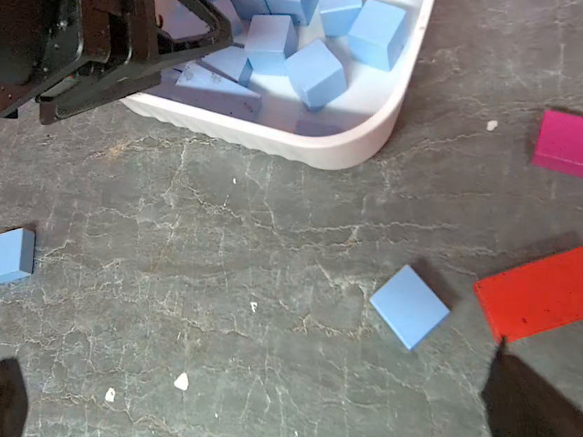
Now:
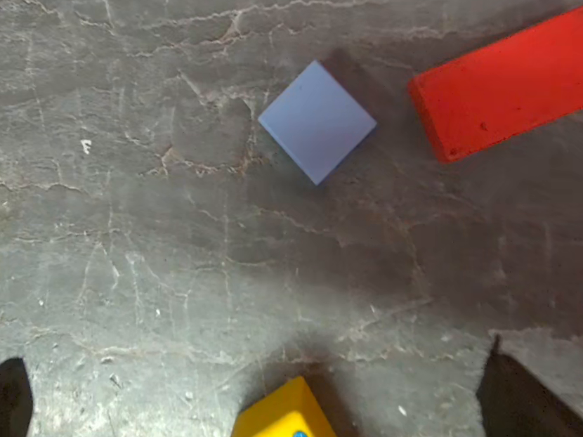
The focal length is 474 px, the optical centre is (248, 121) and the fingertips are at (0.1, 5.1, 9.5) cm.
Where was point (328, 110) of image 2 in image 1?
[416, 298]
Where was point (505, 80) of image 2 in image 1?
[538, 289]
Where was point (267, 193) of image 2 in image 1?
[374, 353]
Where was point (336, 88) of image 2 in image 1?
[421, 284]
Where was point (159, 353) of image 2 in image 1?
out of view
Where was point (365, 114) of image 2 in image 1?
[441, 304]
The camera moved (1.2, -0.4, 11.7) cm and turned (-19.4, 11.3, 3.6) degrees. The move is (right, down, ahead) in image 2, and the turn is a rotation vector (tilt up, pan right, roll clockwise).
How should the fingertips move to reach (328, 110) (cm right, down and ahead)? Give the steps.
In image 1: (416, 298)
Lens distortion: small, but non-square pixels can throw off triangulation
Depth by eye: about 16.3 cm
Right of the camera = (x - centre x) * depth / focal length = (328 - 248) * 16.3 / 474 = 2.8 cm
Down from the camera = (y - centre y) * depth / focal length = (110 - 121) * 16.3 / 474 = -0.4 cm
Offset = (right, down, depth) - fingertips = (2.8, -0.4, 16.3) - (0.1, 5.1, 9.5) = (2.7, -5.5, 6.8) cm
Between the fingers? no
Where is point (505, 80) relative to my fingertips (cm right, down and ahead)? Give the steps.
In image 1: (538, 289)
Lens distortion: small
Corrected for the turn = (538, 289) rotated by (19.4, -11.3, -3.6) degrees = (415, 101)
Parallax in x = 415 - 505 = -90 px
Pixels from centre = 415 - 248 = 167 px
Depth = (focal length * move right - pixels from centre * move ahead) / parallax = (474 * 1.2 - 167 * 11.7) / (-90) = (568.8 - 1953.9) / (-90) = -1385.1 / (-90) = 15.4 cm
Right of the camera = (x - centre x) * depth / focal length = (505 - 248) * 15.4 / 474 = 8.3 cm
Down from the camera = (y - centre y) * depth / focal length = (80 - 121) * 15.4 / 474 = -1.3 cm
Offset = (right, down, depth) - fingertips = (8.3, -1.3, 15.4) - (0.1, 5.1, 9.5) = (8.2, -6.4, 5.9) cm
Between the fingers? no
